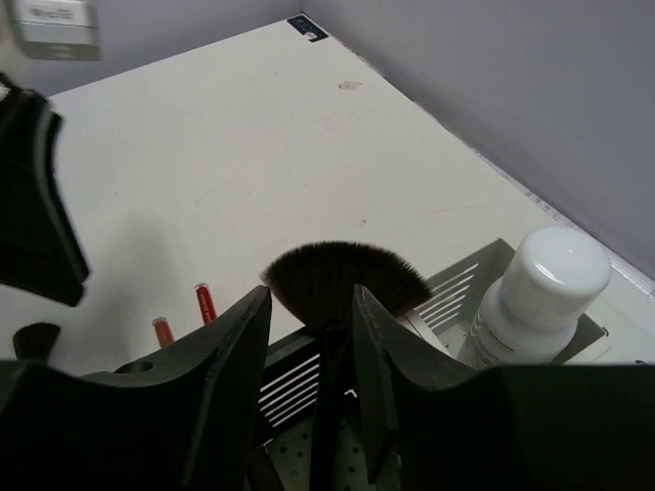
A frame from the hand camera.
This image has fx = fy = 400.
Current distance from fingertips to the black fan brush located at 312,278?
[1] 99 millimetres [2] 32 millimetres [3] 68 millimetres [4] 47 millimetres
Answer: 4
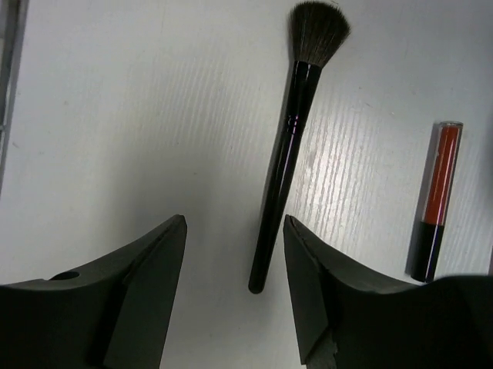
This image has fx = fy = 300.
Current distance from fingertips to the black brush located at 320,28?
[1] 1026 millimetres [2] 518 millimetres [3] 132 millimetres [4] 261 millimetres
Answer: 3
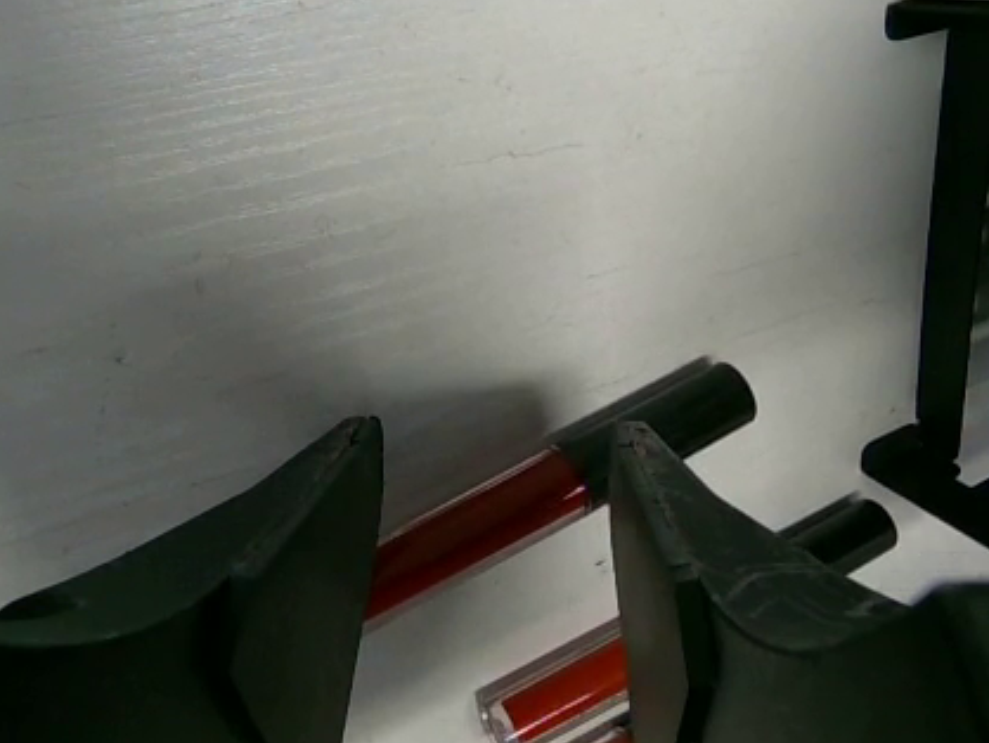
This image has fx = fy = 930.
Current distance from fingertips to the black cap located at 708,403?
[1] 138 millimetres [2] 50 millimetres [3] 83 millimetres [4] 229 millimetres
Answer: 2
